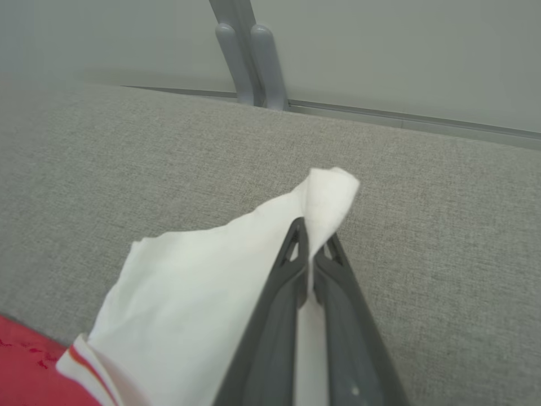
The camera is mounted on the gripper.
* **depth margin point x=461, y=45 over point x=534, y=312 (meters):** 0.242
* **depth margin point x=9, y=360 over point x=405, y=334 (meters):** 0.021
* **depth margin point x=44, y=331 over point x=403, y=314 (meters):** 0.027
* **point x=475, y=160 range from camera (meters):** 0.178
* **point-to-point distance point x=475, y=160–point x=461, y=45 (meters):** 0.306
* **3D distance between point x=403, y=314 and point x=534, y=312 (meters):** 0.069
